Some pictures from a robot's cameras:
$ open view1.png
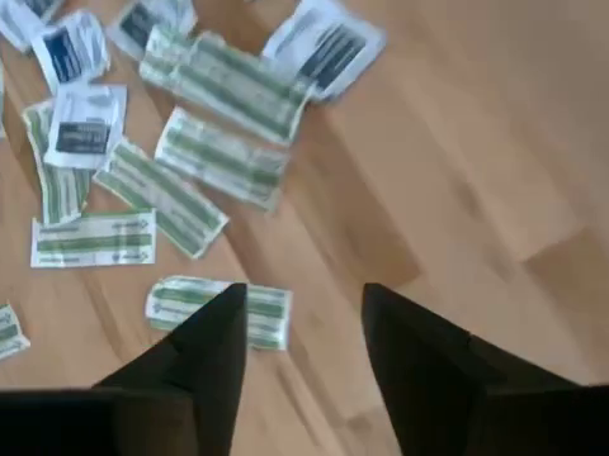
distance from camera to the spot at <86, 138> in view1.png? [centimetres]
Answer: 25.5cm
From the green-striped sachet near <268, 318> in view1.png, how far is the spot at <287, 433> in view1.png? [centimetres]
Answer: 6.4cm
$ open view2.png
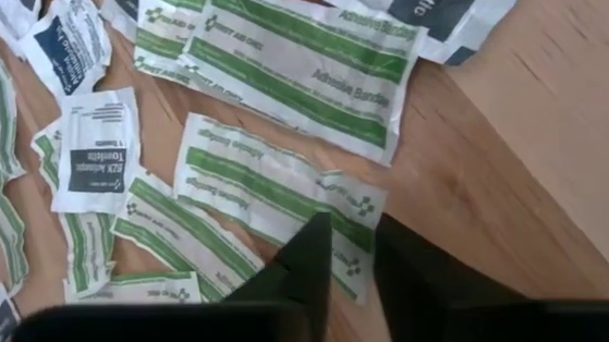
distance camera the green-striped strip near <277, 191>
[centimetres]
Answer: 12.3cm
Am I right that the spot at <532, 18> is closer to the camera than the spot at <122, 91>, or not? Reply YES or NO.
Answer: YES
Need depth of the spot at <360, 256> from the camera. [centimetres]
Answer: 11.0cm
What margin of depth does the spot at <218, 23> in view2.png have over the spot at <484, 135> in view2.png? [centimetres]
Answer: 3.4cm
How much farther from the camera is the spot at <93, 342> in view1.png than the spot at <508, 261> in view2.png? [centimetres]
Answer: 15.7cm
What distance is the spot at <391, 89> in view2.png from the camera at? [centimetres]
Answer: 10.0cm
